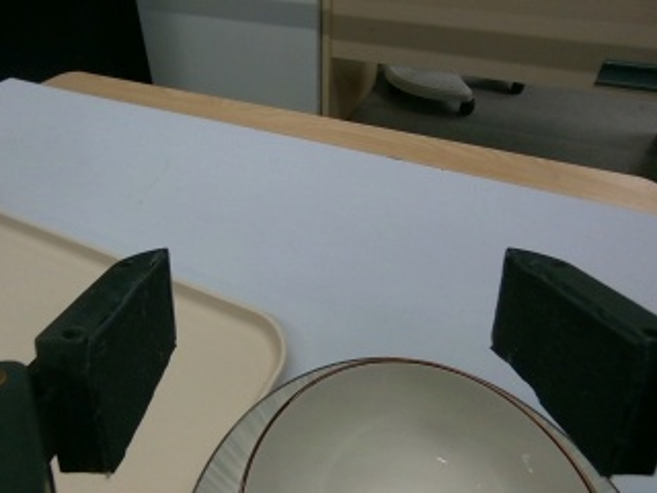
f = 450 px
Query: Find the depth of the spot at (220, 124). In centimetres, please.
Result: 49.3 cm.
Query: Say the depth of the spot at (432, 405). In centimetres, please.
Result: 18.8 cm.
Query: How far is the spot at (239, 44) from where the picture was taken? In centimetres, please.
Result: 144.1 cm.
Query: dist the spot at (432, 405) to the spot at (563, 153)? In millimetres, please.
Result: 1574 mm.
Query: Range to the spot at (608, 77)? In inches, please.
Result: 46.9 in.
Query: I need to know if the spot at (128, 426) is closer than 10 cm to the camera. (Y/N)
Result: Y.
